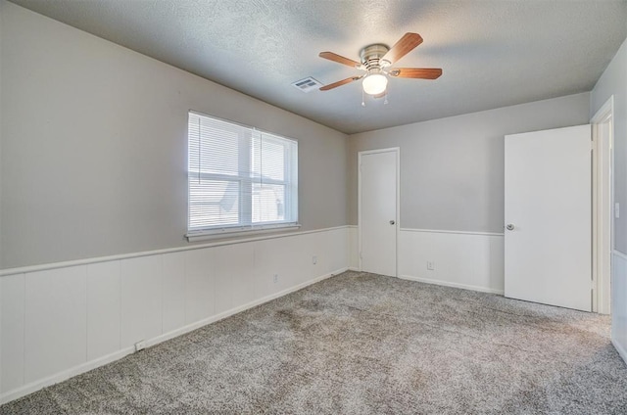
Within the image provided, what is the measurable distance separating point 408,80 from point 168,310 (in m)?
3.14

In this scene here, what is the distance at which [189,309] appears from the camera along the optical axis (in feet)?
8.95

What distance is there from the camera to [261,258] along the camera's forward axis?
11.4 feet

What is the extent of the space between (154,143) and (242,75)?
104cm

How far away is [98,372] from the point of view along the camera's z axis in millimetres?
2062

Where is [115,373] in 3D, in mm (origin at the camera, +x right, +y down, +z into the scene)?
(-1406, 1177, 2051)

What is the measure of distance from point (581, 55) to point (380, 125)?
8.04 ft

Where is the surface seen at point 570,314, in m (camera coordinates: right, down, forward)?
(2.74, 1.14, 3.08)

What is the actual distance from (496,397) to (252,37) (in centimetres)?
292

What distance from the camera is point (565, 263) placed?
10.7 feet

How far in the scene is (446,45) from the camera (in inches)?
88.6

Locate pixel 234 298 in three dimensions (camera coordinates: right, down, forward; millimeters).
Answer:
(-858, 985, 3146)

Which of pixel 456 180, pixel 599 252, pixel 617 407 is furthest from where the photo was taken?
pixel 456 180

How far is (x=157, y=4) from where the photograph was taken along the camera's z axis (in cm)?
180

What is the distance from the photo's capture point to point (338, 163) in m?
4.92

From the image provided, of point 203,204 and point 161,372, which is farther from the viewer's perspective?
point 203,204

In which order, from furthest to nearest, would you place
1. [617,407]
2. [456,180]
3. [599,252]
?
[456,180]
[599,252]
[617,407]

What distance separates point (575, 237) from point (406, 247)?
78.4 inches

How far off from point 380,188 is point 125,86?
3670 millimetres

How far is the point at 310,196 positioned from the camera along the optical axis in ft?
14.0

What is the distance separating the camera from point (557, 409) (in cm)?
167

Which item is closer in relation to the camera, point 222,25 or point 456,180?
point 222,25

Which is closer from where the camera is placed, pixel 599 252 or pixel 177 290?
pixel 177 290
